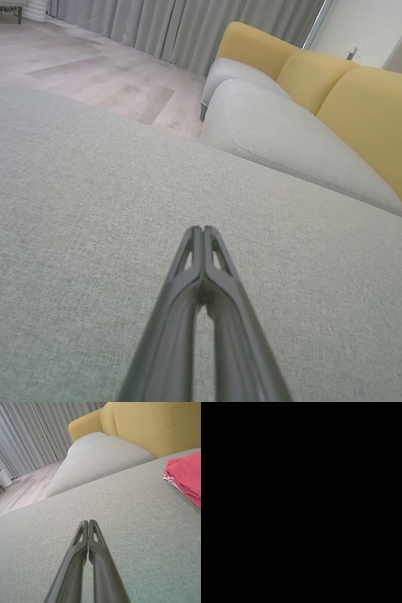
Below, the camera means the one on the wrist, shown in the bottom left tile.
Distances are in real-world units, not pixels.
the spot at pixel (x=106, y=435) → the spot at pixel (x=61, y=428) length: 2040 millimeters
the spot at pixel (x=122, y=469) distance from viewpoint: 613 millimeters
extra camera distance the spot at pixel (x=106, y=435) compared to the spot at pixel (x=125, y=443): 851 millimeters
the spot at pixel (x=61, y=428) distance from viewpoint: 3270 millimeters
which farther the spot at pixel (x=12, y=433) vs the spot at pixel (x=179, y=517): the spot at pixel (x=12, y=433)
